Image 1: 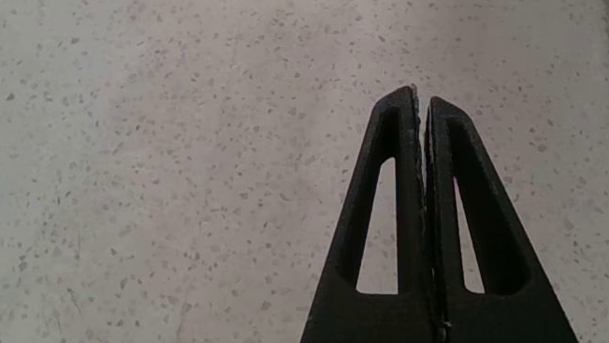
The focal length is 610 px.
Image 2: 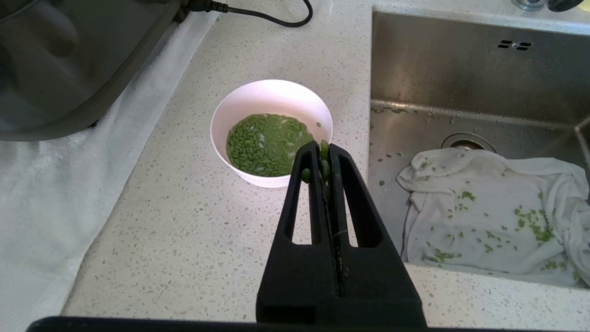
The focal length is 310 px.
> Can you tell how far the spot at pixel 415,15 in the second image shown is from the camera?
That's 0.483m.
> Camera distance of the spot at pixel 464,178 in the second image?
About 0.539m.
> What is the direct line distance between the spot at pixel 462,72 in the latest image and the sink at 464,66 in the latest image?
They're about 0.013m apart.
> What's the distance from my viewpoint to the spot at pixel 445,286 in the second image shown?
The depth is 0.271m.
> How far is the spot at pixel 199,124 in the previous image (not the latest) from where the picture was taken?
0.333m, roughly.
